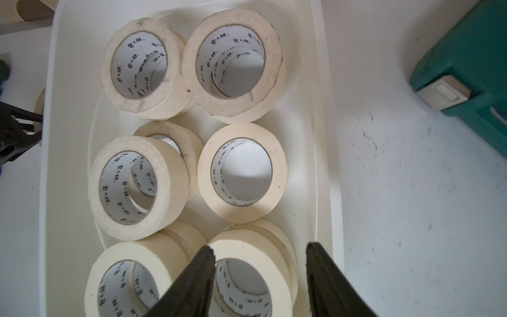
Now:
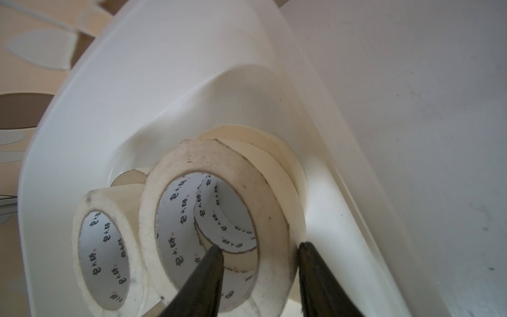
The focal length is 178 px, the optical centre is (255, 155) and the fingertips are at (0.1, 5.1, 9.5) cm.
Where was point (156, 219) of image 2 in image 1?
[201, 45]
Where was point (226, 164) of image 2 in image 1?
[261, 27]
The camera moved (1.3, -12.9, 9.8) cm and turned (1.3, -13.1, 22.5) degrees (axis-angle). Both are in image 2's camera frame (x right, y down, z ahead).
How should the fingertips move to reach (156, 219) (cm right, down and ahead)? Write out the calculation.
Match in image 1: (201, 45)
Lens distortion: small, but non-square pixels can throw off triangulation
Depth ≈ 12.0 cm
Right of the camera ≈ -6.7 cm
Down from the camera ≈ 4.0 cm
Offset = (right, down, depth) - fingertips = (-6.7, 4.0, 12.0) - (0.1, 5.1, 9.5) = (-6.8, -1.1, 2.5) cm
Is that point where the fingertips would close? no
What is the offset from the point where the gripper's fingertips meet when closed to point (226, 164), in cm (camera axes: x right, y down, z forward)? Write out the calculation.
Match in image 1: (261, 27)
Lens distortion: small, but non-square pixels can throw off triangulation
Depth ≈ 9.4 cm
Right of the camera = (x - centre x) · depth / focal length = (226 - 255) · 9.4 / 178 = -1.5 cm
Down from the camera = (y - centre y) · depth / focal length = (164 - 155) · 9.4 / 178 = 0.5 cm
Offset = (right, down, depth) - fingertips = (-1.5, 0.5, 9.4) - (0.1, 5.1, 9.5) = (-1.6, -4.6, -0.1) cm
Is that point where the fingertips would close? no
